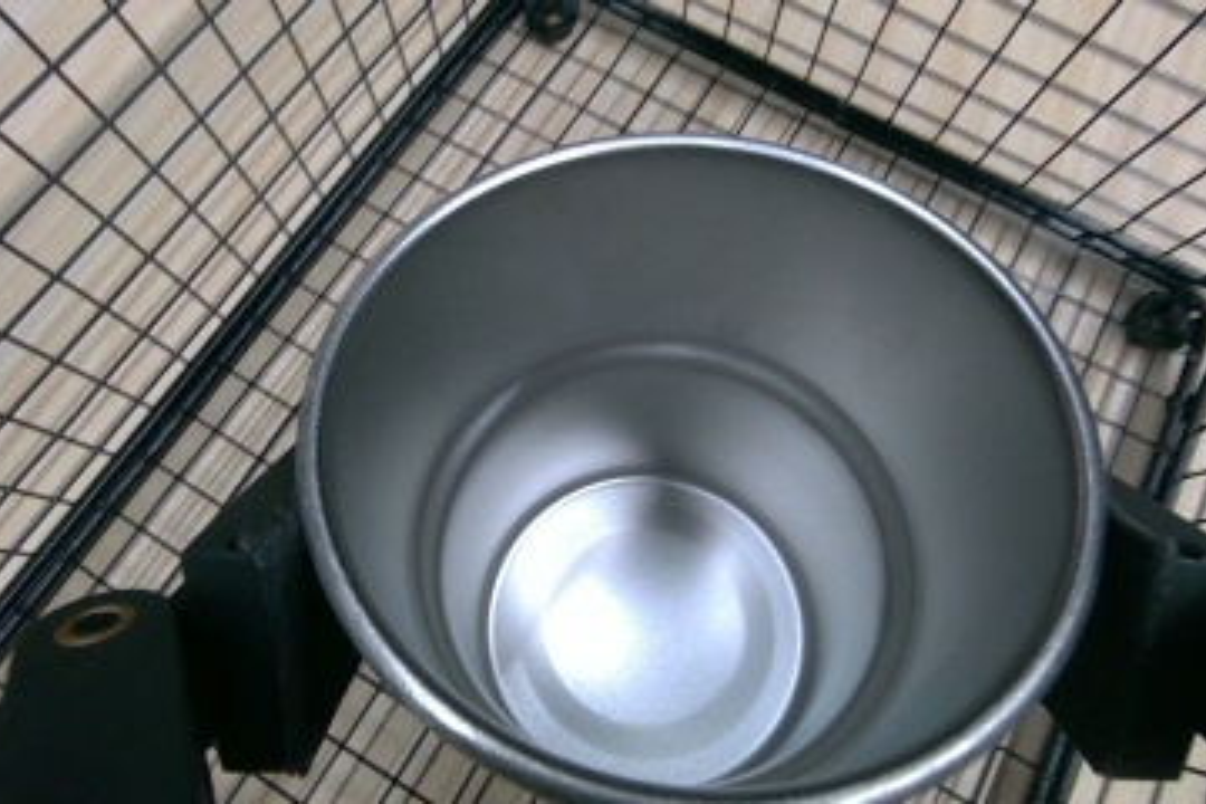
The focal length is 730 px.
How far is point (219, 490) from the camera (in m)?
0.17
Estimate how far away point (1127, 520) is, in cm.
6.6
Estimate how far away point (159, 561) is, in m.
0.16
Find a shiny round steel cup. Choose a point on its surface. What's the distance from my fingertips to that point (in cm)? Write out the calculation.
Where the fingertips would meet: pixel (665, 450), depth ~ 11.4 cm
Shiny round steel cup: pixel (698, 460), depth ~ 12.5 cm
Ahead = object depth - fingertip depth = 12.5 - 11.4 = 1.1 cm
Right of the fingertips ~ 0.7 cm
Down from the fingertips ~ 0.2 cm
Total distance = sqrt(ahead**2 + right**2 + down**2) = sqrt(1.1**2 + 0.7**2 + 0.2**2) = 1.3 cm
